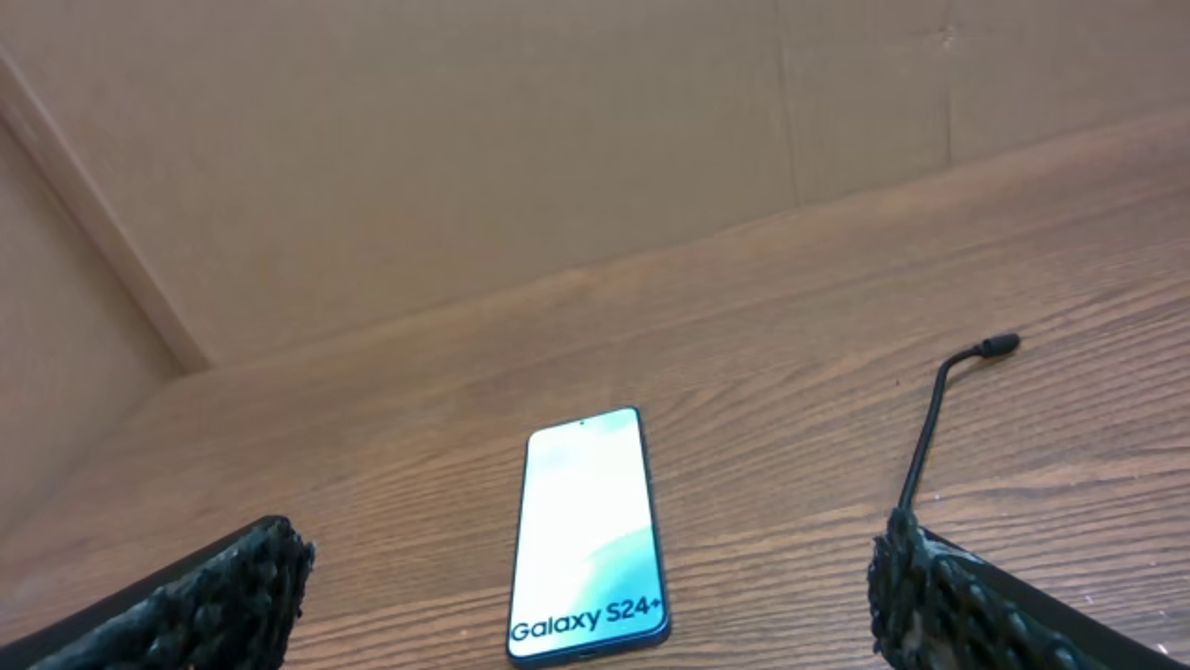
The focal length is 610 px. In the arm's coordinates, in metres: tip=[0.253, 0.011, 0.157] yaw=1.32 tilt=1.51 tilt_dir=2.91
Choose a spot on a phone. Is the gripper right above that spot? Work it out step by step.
Phone: pixel (588, 603)
Where the gripper would land: below the image
Offset right in the image ~ -0.046 m
Offset up in the image ~ 0.110 m
Image right, in the arm's axes = (cos(yaw), sin(yaw)) = (cos(1.32), sin(1.32)) = (0.248, 0.969)
Image up, in the arm's axes = (-sin(yaw), cos(yaw)) = (-0.969, 0.248)
Move = offset right * image right + offset up * image up = -0.046 * (0.248, 0.969) + 0.110 * (-0.969, 0.248) = (-0.118, -0.017) m
Target = tip + move = (0.253, 0.011) + (-0.118, -0.017) = (0.135, -0.006) m
Distance to move = sqrt((-0.118)**2 + (-0.017)**2) = 0.119 m
Lined up (within 0.02 m)? 0.119 >= 0.02, so no
